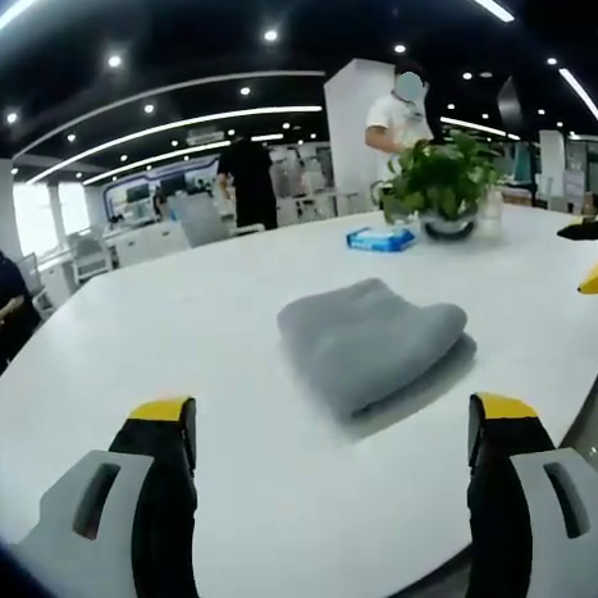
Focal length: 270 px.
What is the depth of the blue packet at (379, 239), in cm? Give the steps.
Physical span ~ 18.4 cm
Endpoints: (346, 239), (414, 239)
Span in pixels = 414 - 346 = 68 px
Distance from the camera = focal length * physical span / span in pixels = 270 * 18.4 / 68 = 73.1 cm
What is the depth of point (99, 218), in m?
3.92
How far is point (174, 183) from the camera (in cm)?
425.6
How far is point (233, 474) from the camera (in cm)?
16.6
